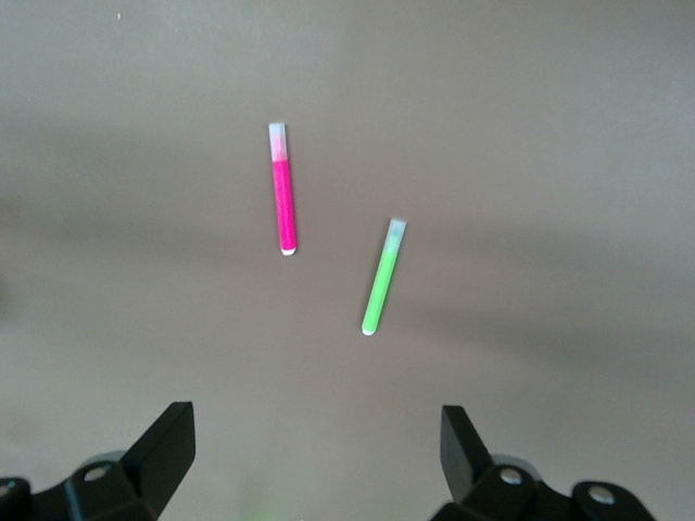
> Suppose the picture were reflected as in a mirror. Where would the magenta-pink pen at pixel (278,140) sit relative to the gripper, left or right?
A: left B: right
B
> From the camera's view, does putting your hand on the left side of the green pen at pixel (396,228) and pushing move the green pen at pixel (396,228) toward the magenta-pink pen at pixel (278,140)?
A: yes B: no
B
